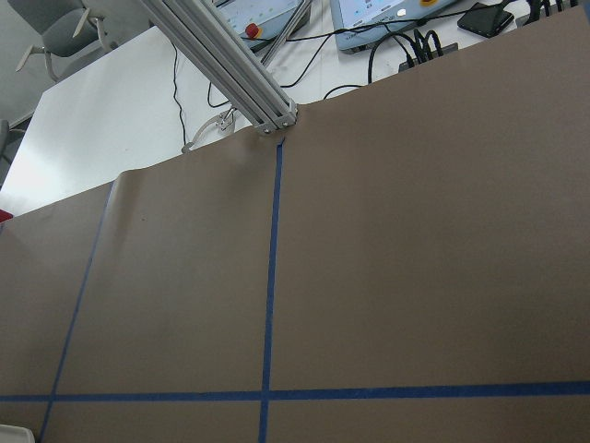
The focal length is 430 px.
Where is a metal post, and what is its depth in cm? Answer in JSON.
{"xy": [230, 68], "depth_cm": 54.1}
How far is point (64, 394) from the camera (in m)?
0.645
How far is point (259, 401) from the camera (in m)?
0.471
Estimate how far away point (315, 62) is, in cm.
83.8
